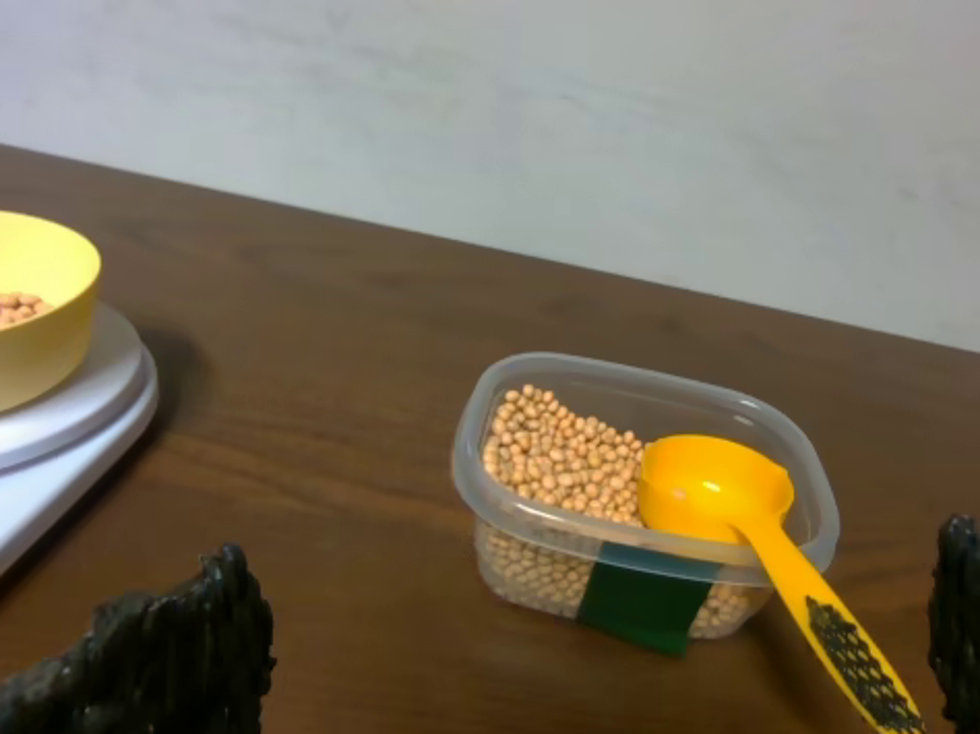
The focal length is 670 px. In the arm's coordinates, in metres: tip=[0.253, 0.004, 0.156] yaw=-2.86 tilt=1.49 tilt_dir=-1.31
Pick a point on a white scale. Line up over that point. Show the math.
White scale: pixel (15, 464)
Spot straight below the gripper: below the image
Error right in the image ≈ -0.203 m
Error up in the image ≈ 0.146 m
Image right, in the arm's axes = (cos(yaw), sin(yaw)) = (cos(-2.86), sin(-2.86)) = (-0.961, -0.278)
Image up, in the arm's axes = (-sin(yaw), cos(yaw)) = (0.278, -0.961)
Move = error right × image right + error up × image up = -0.203 × (-0.961, -0.278) + 0.146 × (0.278, -0.961) = (0.236, -0.084) m
Goal = tip + move = (0.253, 0.004) + (0.236, -0.084) = (0.489, -0.080) m
Distance to move = √(0.236² + (-0.084)²) = 0.251 m
Lined up already (within 0.02 m)? 0.251 ≥ 0.02, so no
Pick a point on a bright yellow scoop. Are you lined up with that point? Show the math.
Bright yellow scoop: pixel (714, 488)
Spot straight below the gripper: below the image
Error right in the image ≈ 0.077 m
Error up in the image ≈ 0.159 m
Image right, in the arm's axes = (cos(yaw), sin(yaw)) = (cos(-2.86), sin(-2.86)) = (-0.961, -0.278)
Image up, in the arm's axes = (-sin(yaw), cos(yaw)) = (0.278, -0.961)
Move = error right × image right + error up × image up = 0.077 × (-0.961, -0.278) + 0.159 × (0.278, -0.961) = (-0.030, -0.174) m
Goal = tip + move = (0.253, 0.004) + (-0.030, -0.174) = (0.223, -0.170) m
Distance to move = √((-0.030)² + (-0.174)²) = 0.177 m
Lined up (within 0.02 m)? 0.177 ≥ 0.02, so no
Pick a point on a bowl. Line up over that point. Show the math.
Bowl: pixel (5, 251)
Spot straight below the gripper: below the image
Error right in the image ≈ -0.256 m
Error up in the image ≈ 0.228 m
Image right, in the arm's axes = (cos(yaw), sin(yaw)) = (cos(-2.86), sin(-2.86)) = (-0.961, -0.278)
Image up, in the arm's axes = (-sin(yaw), cos(yaw)) = (0.278, -0.961)
Move = error right × image right + error up × image up = -0.256 × (-0.961, -0.278) + 0.228 × (0.278, -0.961) = (0.309, -0.148) m
Goal = tip + move = (0.253, 0.004) + (0.309, -0.148) = (0.562, -0.144) m
Distance to move = √(0.309² + (-0.148)²) = 0.343 m
Lined up already (within 0.02 m)? 0.343 ≥ 0.02, so no
